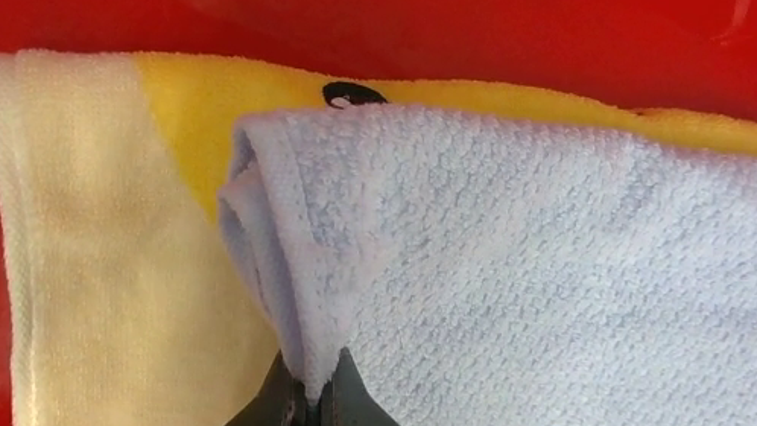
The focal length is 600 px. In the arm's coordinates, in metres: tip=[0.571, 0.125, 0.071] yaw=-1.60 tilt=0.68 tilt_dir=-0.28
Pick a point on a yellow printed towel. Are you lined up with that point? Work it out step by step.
Yellow printed towel: pixel (142, 341)
Where the gripper would land if it went straight down: (289, 310)
Error right in the picture ≈ -0.044 m
Error up in the picture ≈ 0.000 m
Picture right, in the arm's axes = (cos(yaw), sin(yaw)) = (cos(-1.60), sin(-1.60)) = (-0.029, -1.000)
Picture up, in the arm's axes = (-sin(yaw), cos(yaw)) = (1.000, -0.029)
Move = error right × picture right + error up × picture up = -0.044 × (-0.029, -1.000) + 0.000 × (1.000, -0.029) = (0.001, 0.044) m
New position = tip + move = (0.571, 0.125) + (0.001, 0.044) = (0.572, 0.169) m
Length of the move = √(0.001² + 0.044²) = 0.044 m
Lined up (within 0.02 m)? 0.044 ≥ 0.02, so no
